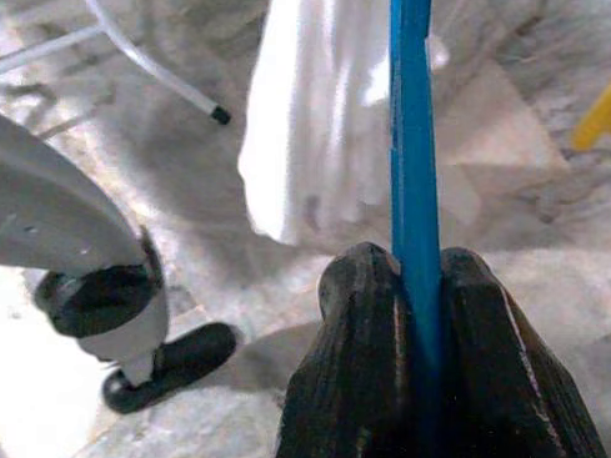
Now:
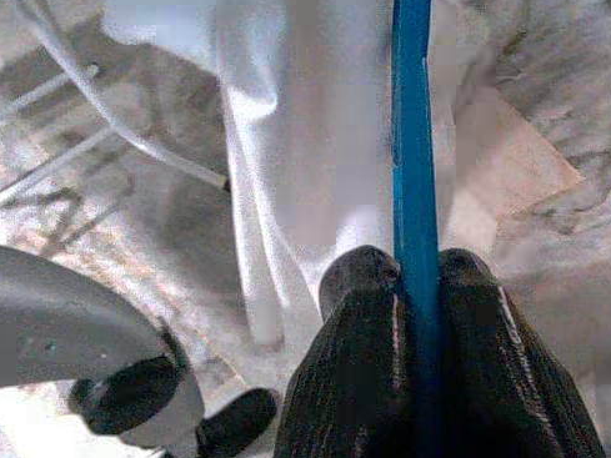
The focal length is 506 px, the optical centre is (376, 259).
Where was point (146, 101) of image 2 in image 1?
[139, 7]
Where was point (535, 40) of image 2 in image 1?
[549, 27]
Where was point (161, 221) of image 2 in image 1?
[140, 137]
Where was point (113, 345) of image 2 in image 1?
[94, 241]
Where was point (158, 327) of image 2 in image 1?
[138, 235]
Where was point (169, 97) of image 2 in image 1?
[164, 8]
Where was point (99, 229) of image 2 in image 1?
[71, 133]
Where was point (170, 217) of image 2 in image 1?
[150, 135]
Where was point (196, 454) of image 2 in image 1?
[149, 378]
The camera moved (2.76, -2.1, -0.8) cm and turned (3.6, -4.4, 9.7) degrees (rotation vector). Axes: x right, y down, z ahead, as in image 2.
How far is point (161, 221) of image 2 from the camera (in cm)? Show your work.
Match in image 1: (140, 137)
Lens distortion: small
With the camera's turn undone = (140, 137) rotated by (-3.6, 4.4, -9.7) degrees = (174, 210)
Shift in x = 174 − 161 = 13 px
Pixels from centre = 174 − 376 = -202 px
Depth = (focal length × move right − pixels from centre × move ahead) ÷ shift = (506 × 2.76 − (-202) × (-0.8)) ÷ 13 = (1396.56 − 161.6) ÷ 13 = 1234.96 ÷ 13 = 95.0 cm
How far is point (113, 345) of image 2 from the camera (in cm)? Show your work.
Match in image 1: (94, 241)
Lens distortion: small
With the camera's turn undone = (94, 241) rotated by (-3.6, 4.4, -9.7) degrees = (146, 316)
Shift in x = 146 − 113 = 33 px
Pixels from centre = 146 − 376 = -230 px
Depth = (focal length × move right − pixels from centre × move ahead) ÷ shift = (506 × 2.76 − (-230) × (-0.8)) ÷ 33 = (1396.56 − 184) ÷ 33 = 1212.56 ÷ 33 = 36.7 cm
